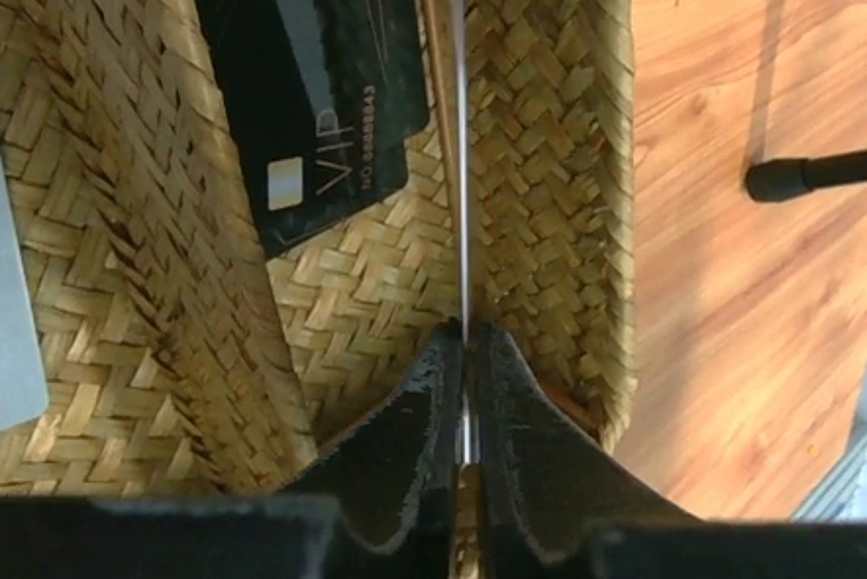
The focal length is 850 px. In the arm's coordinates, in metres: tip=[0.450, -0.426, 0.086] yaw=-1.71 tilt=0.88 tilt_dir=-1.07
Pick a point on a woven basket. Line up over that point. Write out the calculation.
Woven basket: at (222, 352)
Going straight down, the gripper lands at: (281, 239)
Gap right in the image ≈ -0.032 m
Gap up in the image ≈ -0.001 m
Image right, in the arm's axes = (cos(yaw), sin(yaw)) = (cos(-1.71), sin(-1.71)) = (-0.139, -0.990)
Image up, in the arm's axes = (-sin(yaw), cos(yaw)) = (0.990, -0.139)
Move = gap right × image right + gap up × image up = -0.032 × (-0.139, -0.990) + (-0.001) × (0.990, -0.139) = (0.003, 0.032) m
Goal = tip + move = (0.450, -0.426) + (0.003, 0.032) = (0.453, -0.394) m
Length of the move = √(0.003² + 0.032²) = 0.032 m
Already lined up (within 0.02 m)? 0.032 ≥ 0.02, so no
